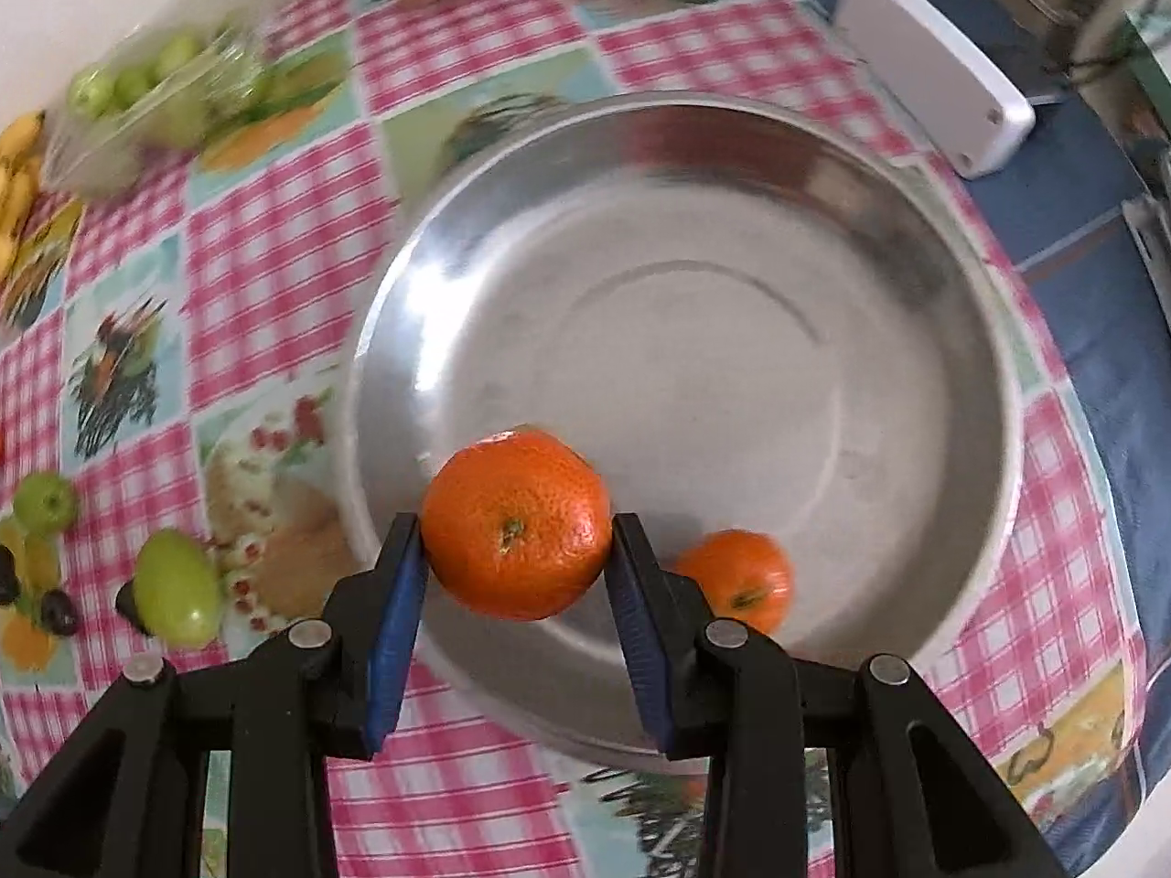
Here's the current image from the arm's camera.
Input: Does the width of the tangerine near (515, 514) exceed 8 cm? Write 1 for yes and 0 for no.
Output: 0
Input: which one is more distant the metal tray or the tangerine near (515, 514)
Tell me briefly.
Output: That would be the metal tray.
